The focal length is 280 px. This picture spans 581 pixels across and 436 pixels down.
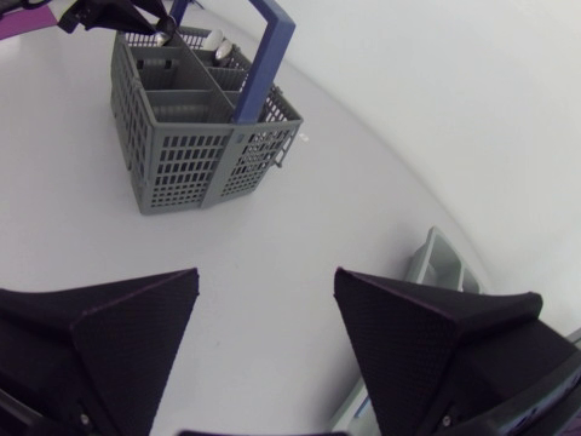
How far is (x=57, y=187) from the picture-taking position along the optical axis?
8.10 inches

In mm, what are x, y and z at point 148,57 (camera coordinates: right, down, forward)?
(-156, -178, 238)

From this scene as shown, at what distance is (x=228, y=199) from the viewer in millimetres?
302

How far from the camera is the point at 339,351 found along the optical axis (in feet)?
0.874

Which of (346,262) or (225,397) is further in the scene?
(346,262)

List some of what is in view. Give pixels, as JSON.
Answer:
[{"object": "basket", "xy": [196, 121]}]

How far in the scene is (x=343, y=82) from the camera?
65.9 centimetres

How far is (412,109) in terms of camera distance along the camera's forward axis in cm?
59.3

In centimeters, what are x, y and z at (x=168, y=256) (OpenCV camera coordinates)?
(-11.3, 3.7, 23.8)

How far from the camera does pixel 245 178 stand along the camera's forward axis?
0.286m

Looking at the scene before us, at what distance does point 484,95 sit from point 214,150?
2.030 feet

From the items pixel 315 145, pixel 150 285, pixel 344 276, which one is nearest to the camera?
pixel 150 285

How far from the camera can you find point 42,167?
204mm

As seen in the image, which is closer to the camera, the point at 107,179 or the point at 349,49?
the point at 107,179

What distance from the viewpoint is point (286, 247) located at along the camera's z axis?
31.5 centimetres

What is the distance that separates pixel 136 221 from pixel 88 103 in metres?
0.210

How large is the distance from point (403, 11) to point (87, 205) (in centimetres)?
72.7

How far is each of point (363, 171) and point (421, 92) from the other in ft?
0.914
